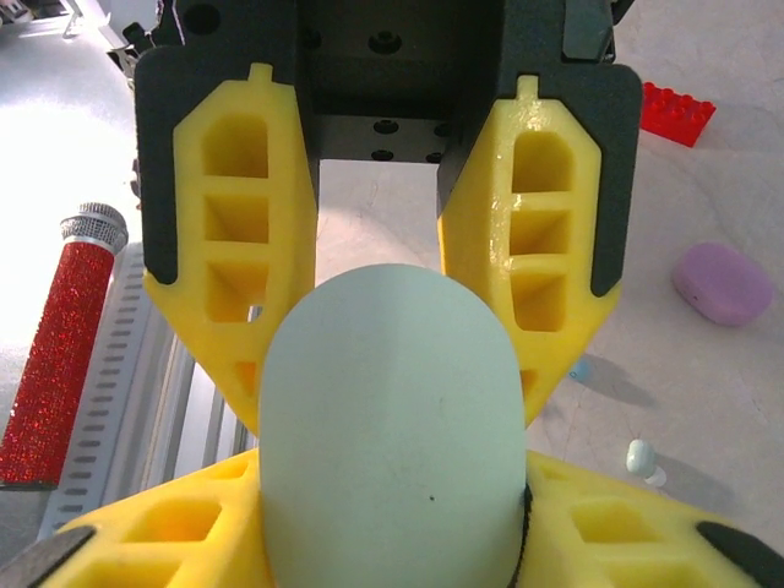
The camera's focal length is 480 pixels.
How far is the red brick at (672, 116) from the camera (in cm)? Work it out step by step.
Physical span ≈ 3.8 cm
Edge pixels: (665, 139), (680, 94)
Apparent span = √((680 − 665)² + (139 − 94)²) = 47 px
Depth = focal length × physical span / apparent span = 480 × 3.8 / 47 = 38.8 cm
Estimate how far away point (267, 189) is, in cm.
8.0
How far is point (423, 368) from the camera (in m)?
0.07
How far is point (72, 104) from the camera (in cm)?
54.6
